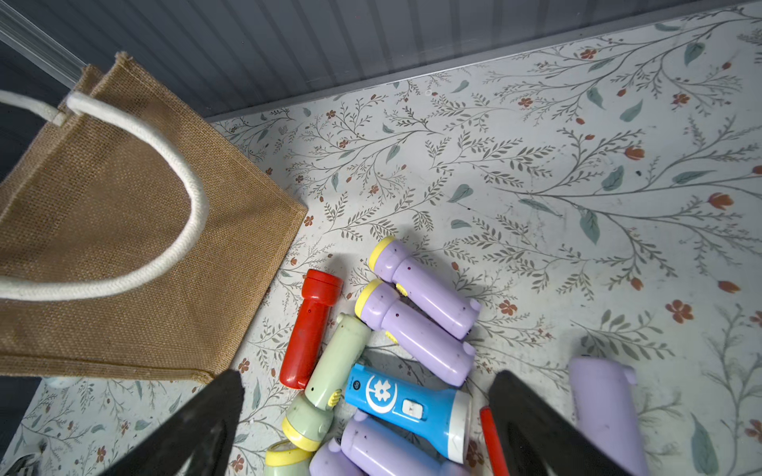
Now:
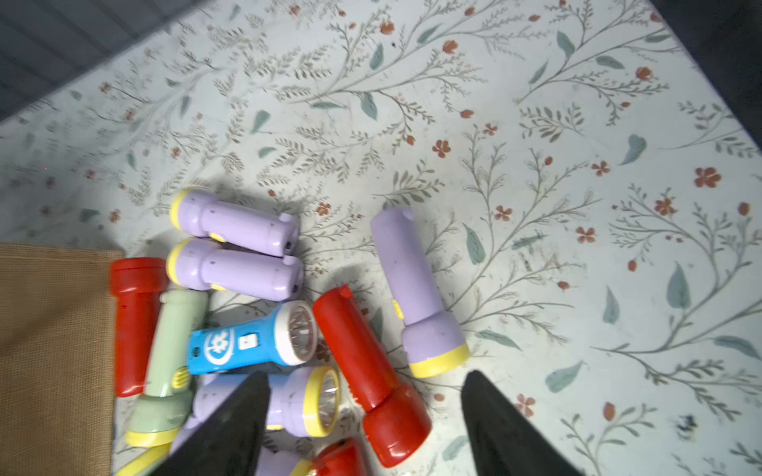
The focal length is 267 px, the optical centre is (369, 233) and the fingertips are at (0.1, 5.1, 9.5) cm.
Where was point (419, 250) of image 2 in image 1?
[635, 423]
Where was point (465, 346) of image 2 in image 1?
out of view
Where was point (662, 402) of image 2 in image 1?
out of view
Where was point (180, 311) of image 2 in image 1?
[353, 340]
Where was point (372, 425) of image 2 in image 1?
out of view
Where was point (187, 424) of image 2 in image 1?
[329, 445]
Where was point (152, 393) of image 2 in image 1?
[310, 398]
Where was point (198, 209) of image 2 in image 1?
[397, 260]
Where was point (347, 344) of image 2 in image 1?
out of view
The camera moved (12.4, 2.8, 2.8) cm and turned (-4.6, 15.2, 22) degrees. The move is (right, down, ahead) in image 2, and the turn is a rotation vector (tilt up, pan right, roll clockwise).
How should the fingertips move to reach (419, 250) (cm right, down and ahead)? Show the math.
Same point in image 1: (635, 423)
Lens distortion: small
Corrected for the turn = (635, 423) rotated by (4.6, -15.2, -22) degrees = (550, 285)
Disparity in x = 550 - 419 = 131 px
Pixels from centre = 550 - 369 = 181 px
Depth = (focal length · move right - pixels from centre · move ahead) / disparity = (267 · 12.4 - 181 · 2.8) / 131 = (3310.8 - 506.8) / 131 = 2804 / 131 = 21.4 cm
Right of the camera ≈ 4.0 cm
Down from the camera ≈ 1.2 cm
From the fingertips = (right, down, depth) - fingertips = (4.0, 1.2, 21.4) - (0.1, 5.1, 9.5) = (3.9, -3.9, 11.9) cm
Between the fingers? no
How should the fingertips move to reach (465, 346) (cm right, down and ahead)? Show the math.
Same point in image 1: out of view, so can't triangulate
Depth by eye ≈ 19.1 cm
Right of the camera ≈ 6.9 cm
Down from the camera ≈ 7.5 cm
From the fingertips = (right, down, depth) - fingertips = (6.9, 7.5, 19.1) - (0.1, 5.1, 9.5) = (6.8, 2.4, 9.6) cm
Between the fingers? no
